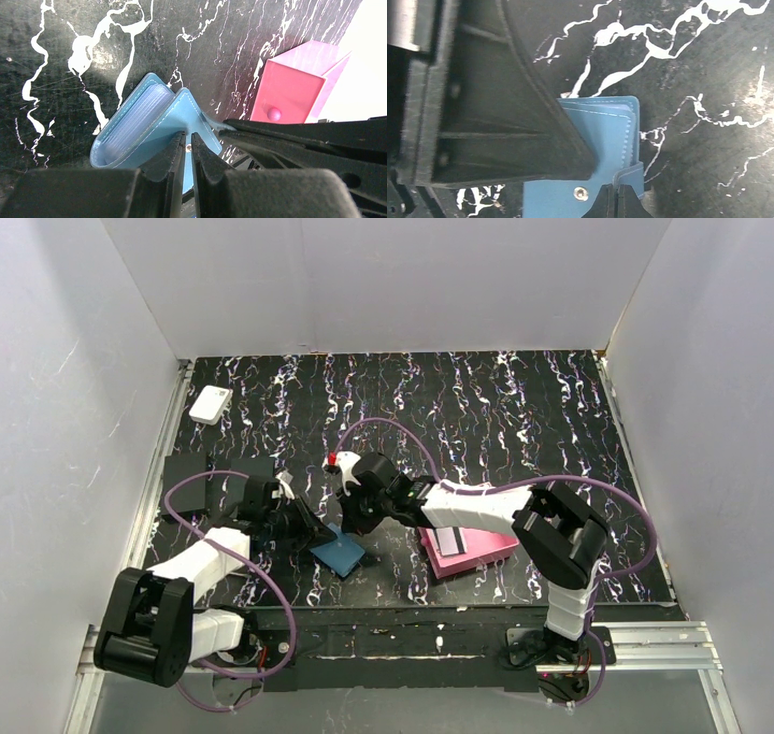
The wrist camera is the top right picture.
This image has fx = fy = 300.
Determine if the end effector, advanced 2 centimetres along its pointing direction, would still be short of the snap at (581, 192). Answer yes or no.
No
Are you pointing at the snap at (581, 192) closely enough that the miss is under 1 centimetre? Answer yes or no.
No
